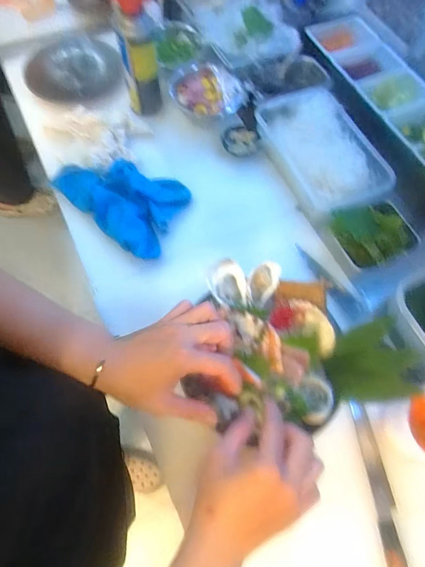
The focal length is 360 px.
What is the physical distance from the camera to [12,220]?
64.89 inches

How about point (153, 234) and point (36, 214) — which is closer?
point (153, 234)

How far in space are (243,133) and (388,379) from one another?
510 millimetres

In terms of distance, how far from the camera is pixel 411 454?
1.543ft

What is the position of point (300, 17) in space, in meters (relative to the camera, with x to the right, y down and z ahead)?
(0.201, -0.605, 0.813)

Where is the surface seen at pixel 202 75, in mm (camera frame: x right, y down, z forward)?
(-20, -407, 697)

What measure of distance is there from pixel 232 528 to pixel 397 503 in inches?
11.07

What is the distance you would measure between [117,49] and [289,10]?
389 millimetres

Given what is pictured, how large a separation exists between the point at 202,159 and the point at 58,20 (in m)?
0.514

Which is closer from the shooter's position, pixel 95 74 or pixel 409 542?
pixel 409 542

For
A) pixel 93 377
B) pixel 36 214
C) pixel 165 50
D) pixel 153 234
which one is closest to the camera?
pixel 93 377

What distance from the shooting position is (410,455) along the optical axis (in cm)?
47.1

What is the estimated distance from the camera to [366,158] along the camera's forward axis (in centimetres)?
65.2

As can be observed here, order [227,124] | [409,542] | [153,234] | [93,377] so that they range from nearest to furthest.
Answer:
[93,377] < [409,542] < [153,234] < [227,124]

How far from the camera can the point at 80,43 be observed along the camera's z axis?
0.747m

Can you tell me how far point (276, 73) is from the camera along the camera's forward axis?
762 millimetres

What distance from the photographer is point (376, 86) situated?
73.0 cm

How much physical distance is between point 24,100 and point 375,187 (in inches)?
27.95

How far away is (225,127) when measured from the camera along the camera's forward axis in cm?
68.3

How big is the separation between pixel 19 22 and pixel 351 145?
32.17 inches

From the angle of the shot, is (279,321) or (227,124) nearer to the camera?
(279,321)

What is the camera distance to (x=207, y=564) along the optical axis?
1.035 feet

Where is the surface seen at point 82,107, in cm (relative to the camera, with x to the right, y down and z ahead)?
(-25.5, -34.6, 70.0)
